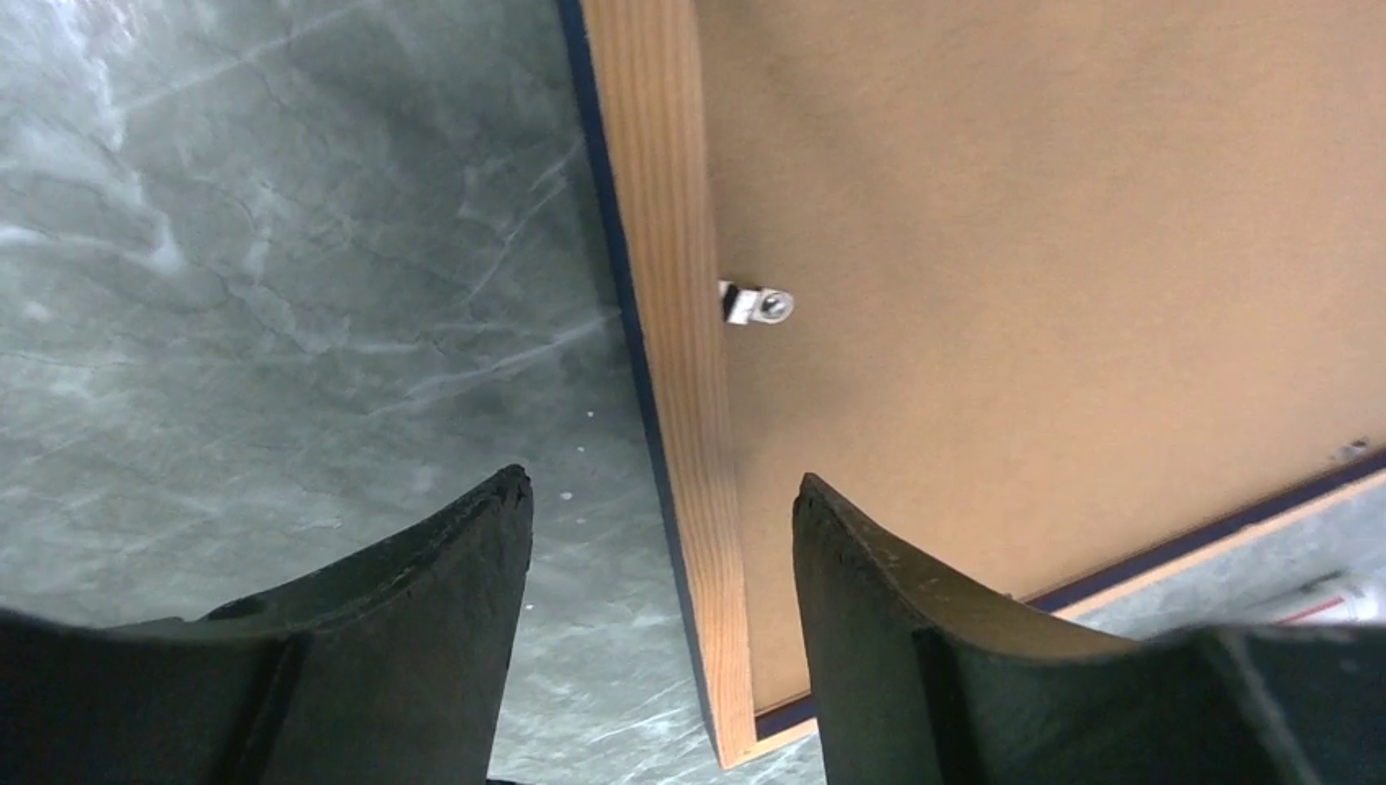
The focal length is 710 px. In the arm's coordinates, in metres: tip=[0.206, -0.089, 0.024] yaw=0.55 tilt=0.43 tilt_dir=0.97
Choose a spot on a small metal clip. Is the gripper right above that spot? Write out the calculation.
Small metal clip: pixel (757, 305)
Going straight down, the gripper lands at: (647, 449)
Gap right in the picture ≈ 0.023 m
Gap up in the picture ≈ 0.034 m
Picture right, in the arm's axes = (cos(yaw), sin(yaw)) = (cos(0.55), sin(0.55)) = (0.853, 0.523)
Picture up, in the arm's axes = (-sin(yaw), cos(yaw)) = (-0.523, 0.853)
Move = gap right · picture right + gap up · picture up = 0.023 · (0.853, 0.523) + 0.034 · (-0.523, 0.853) = (0.002, 0.041) m
Goal = tip + move = (0.206, -0.089) + (0.002, 0.041) = (0.208, -0.048) m
Distance to move = √(0.002² + 0.041²) = 0.041 m
Lined up (within 0.02 m)? 0.041 ≥ 0.02, so no
